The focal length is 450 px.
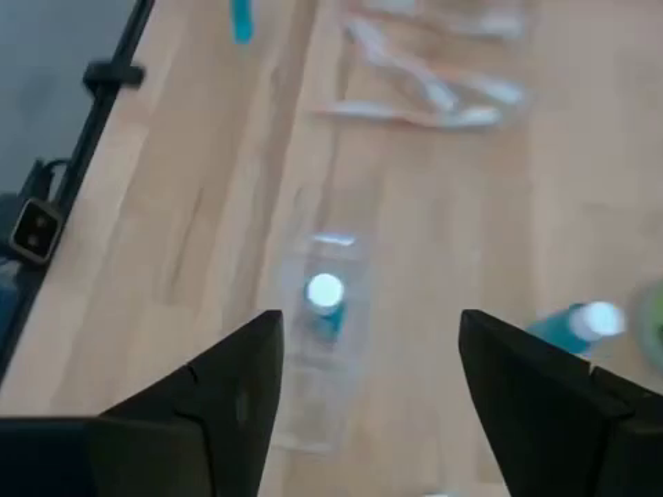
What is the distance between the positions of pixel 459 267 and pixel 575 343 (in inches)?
4.37

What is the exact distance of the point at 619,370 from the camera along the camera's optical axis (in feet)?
1.18

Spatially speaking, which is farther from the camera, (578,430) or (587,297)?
(587,297)

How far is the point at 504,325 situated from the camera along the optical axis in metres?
0.10

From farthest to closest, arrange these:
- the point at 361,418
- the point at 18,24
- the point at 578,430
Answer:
the point at 18,24, the point at 361,418, the point at 578,430

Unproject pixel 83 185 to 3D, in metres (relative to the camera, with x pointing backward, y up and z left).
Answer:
(-0.412, 0.059, 0.231)

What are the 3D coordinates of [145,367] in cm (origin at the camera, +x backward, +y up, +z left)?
(-35.3, -9.5, 14.8)

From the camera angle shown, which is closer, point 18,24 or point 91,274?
point 91,274

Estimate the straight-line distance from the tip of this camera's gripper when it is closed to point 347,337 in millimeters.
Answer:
262

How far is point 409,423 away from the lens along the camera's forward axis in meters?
0.34

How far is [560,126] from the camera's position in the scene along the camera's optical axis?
0.45 meters

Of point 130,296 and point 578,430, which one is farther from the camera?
point 130,296

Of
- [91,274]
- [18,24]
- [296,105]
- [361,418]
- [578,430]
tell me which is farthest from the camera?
[18,24]

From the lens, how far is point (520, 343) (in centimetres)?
8.4

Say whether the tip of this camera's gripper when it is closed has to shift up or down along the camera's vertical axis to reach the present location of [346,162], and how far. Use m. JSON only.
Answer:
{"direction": "up", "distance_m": 0.101}

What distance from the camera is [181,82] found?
18.11 inches

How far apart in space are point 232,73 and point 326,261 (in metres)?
0.23

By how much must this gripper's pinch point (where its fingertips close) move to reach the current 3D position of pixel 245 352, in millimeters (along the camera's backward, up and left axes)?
(31, 1, 25)

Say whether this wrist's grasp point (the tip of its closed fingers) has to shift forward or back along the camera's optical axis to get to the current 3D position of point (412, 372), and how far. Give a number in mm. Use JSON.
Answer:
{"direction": "forward", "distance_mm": 247}

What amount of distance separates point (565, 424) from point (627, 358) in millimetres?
368

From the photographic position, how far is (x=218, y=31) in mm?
487

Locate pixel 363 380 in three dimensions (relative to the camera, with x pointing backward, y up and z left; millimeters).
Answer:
(-353, -104, -26)

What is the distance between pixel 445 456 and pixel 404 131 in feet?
0.96

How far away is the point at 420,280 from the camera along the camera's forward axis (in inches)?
15.17

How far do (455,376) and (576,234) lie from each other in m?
0.18

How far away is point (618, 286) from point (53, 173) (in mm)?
509

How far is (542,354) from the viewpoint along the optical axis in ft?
0.26
